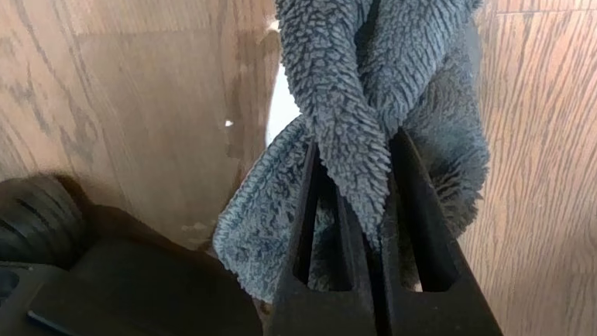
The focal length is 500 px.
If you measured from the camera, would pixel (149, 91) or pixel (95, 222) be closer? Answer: pixel (149, 91)
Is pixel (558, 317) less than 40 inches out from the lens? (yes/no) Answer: Yes.
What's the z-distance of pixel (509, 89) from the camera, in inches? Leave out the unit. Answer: 18.5
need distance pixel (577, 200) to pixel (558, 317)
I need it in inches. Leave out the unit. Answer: 7.1
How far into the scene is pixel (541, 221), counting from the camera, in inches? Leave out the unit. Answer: 21.6
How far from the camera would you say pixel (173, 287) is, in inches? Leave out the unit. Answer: 20.8
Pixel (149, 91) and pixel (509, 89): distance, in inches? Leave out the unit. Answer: 13.8
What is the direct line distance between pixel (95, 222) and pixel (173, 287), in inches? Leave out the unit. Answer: 5.1
